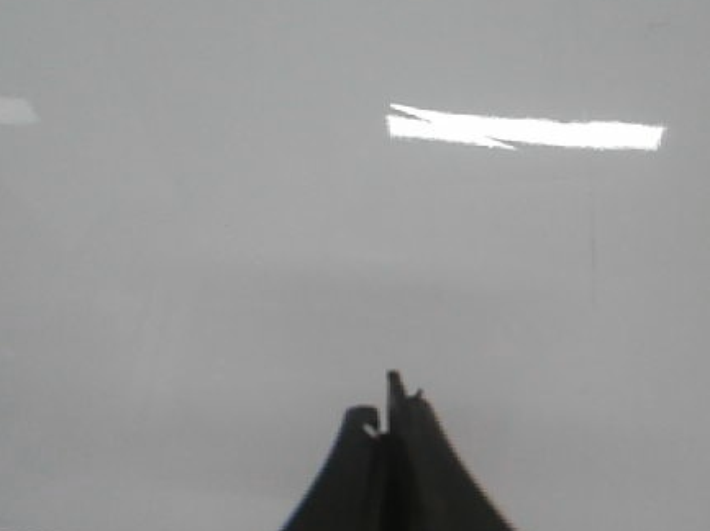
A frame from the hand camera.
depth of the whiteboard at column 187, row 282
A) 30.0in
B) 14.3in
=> B) 14.3in
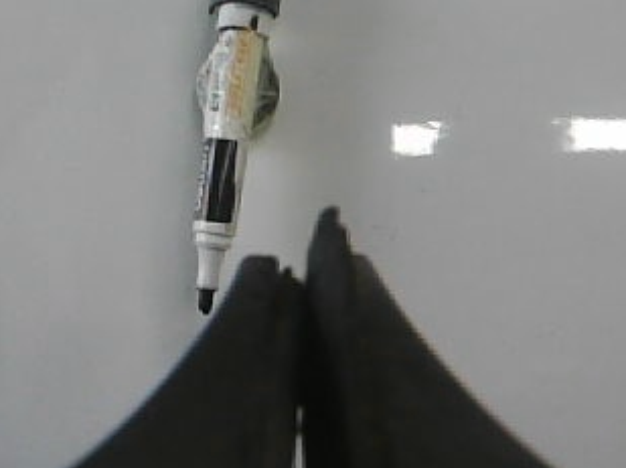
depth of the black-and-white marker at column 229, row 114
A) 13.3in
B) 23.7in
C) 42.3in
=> A) 13.3in
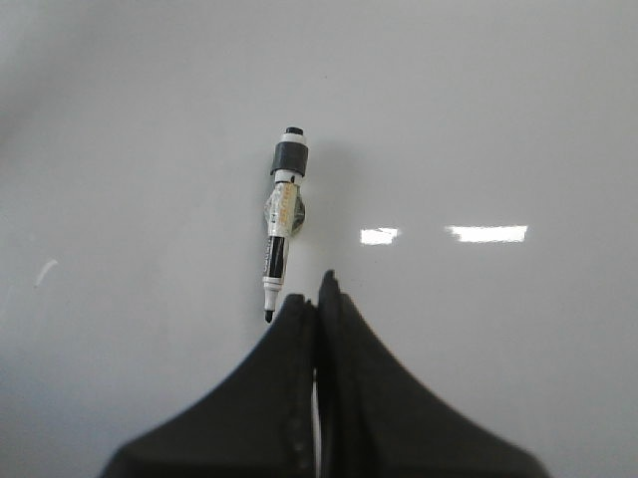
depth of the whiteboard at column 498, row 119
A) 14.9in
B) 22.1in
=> A) 14.9in
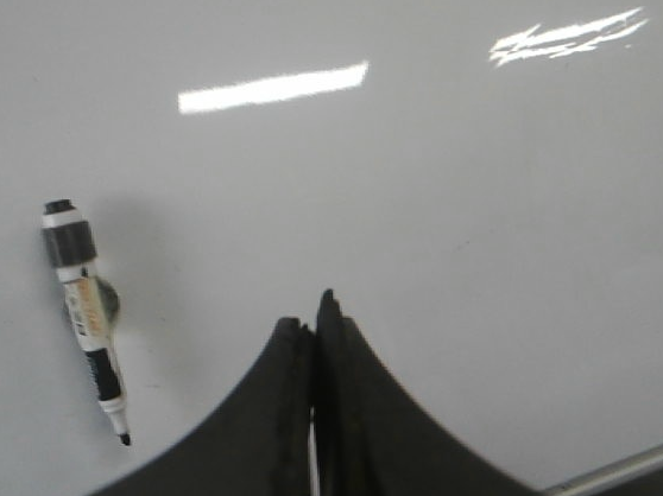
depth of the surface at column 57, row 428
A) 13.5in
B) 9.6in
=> A) 13.5in
